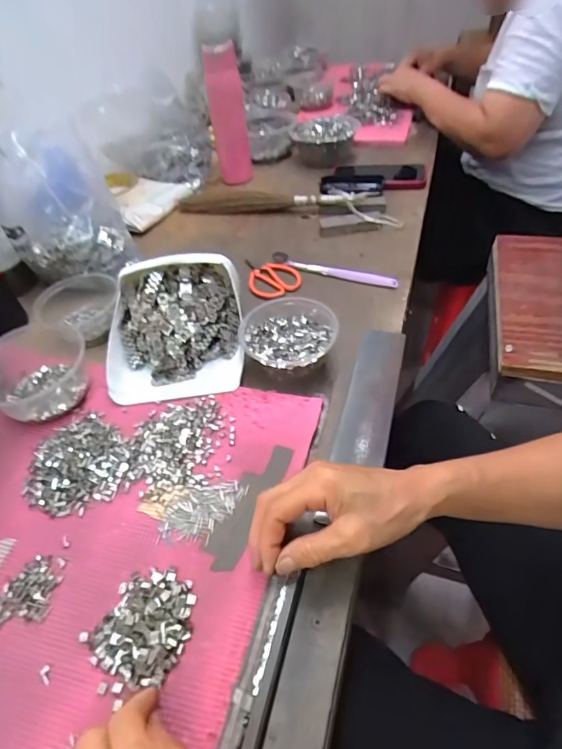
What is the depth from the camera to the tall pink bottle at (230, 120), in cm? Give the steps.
Edges: (218, 44), (238, 184)
Actual size across the line of sight: about 25.5 cm
Apparent size = sqrt((238 - 218)^2 + (184 - 44)^2) = 141 px
Focal length: about 440 px
Depth = focal length * actual size / apparent size = 440 * 25.5 / 141 = 79.6 cm
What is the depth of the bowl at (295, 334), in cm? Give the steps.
Edges: (239, 332), (338, 332)
Actual size across the line of sight: about 10.9 cm
Apparent size = 338 - 239 = 99 px
Depth = focal length * actual size / apparent size = 440 * 10.9 / 99 = 48.4 cm
